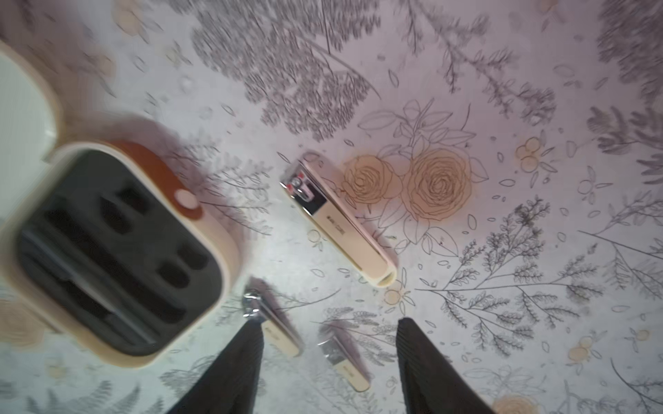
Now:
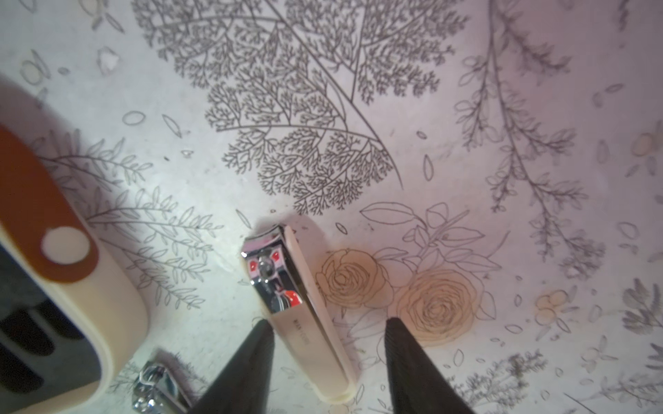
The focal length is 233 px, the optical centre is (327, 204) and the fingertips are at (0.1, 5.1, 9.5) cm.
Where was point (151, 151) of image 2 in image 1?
[219, 131]
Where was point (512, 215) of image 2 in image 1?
[467, 90]
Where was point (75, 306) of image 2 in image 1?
[202, 234]
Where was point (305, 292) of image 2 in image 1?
[327, 193]
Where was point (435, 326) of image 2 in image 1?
[443, 199]
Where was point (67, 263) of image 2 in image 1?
[190, 208]
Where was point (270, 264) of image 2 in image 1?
[299, 181]
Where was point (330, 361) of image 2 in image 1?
[366, 245]
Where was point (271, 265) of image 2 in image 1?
[300, 181]
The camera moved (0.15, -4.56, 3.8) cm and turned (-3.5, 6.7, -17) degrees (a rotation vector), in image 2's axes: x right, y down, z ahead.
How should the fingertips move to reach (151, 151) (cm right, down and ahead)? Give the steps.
In image 1: (219, 131)
Lens distortion: small
Corrected for the turn = (219, 131) rotated by (3.5, -6.7, 17) degrees = (212, 75)
Disparity in y = 75 - 151 = -76 px
Pixels from centre = 75 - 204 = -129 px
Depth = (focal length * move down - pixels from centre * move ahead) / disparity = (233 * (-4.56) - (-129) * 3.8) / (-76) = (-1062.48 - (-490.2)) / (-76) = -572.28 / (-76) = 7.5 cm
Right of the camera = (x - centre x) * depth / focal length = (151 - 327) * 7.5 / 233 = -5.7 cm
Down from the camera = (y - centre y) * depth / focal length = (151 - 204) * 7.5 / 233 = -1.7 cm
From the fingertips = (right, down, depth) - fingertips = (-5.7, -1.7, 7.5) - (0.1, 5.1, 9.5) = (-5.8, -6.8, -2.0) cm
Between the fingers? no
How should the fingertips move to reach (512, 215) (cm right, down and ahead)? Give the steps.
In image 1: (467, 90)
Lens distortion: small, but non-square pixels can throw off triangulation
Depth by eye ~ 9.1 cm
Right of the camera = (x - centre x) * depth / focal length = (512 - 327) * 9.1 / 233 = 7.2 cm
Down from the camera = (y - centre y) * depth / focal length = (215 - 204) * 9.1 / 233 = 0.4 cm
From the fingertips = (right, down, depth) - fingertips = (7.2, 0.4, 9.1) - (0.1, 5.1, 9.5) = (7.1, -4.7, -0.4) cm
Between the fingers? no
